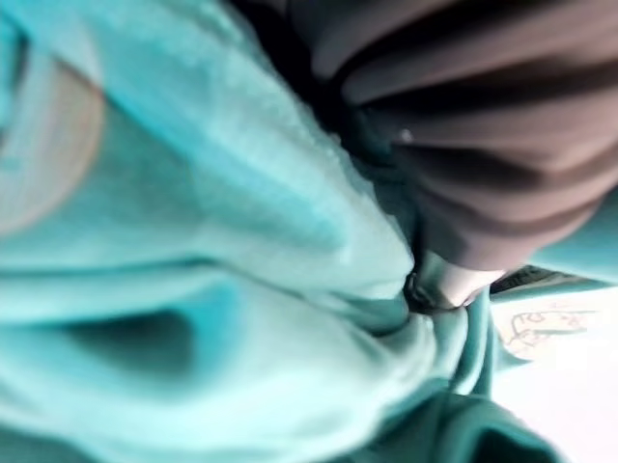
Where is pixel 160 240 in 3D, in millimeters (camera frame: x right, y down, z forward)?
(-35, -2, 69)

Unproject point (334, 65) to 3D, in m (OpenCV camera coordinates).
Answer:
(0.005, -0.044, 0.073)

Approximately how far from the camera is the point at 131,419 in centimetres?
6.8

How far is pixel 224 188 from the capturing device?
73 mm

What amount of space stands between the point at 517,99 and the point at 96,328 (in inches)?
4.02

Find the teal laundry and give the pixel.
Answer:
(192, 241)

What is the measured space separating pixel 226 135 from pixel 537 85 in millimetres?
66

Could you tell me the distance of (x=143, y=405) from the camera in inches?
2.62

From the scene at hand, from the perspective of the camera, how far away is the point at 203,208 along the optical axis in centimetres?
7.3

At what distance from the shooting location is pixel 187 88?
0.066 m

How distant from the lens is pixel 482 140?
70mm

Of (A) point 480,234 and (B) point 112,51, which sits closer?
(B) point 112,51

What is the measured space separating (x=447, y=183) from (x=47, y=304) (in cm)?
9.6

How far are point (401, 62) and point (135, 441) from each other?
10.6 centimetres

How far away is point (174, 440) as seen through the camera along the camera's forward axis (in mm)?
74

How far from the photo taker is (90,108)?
0.062 metres
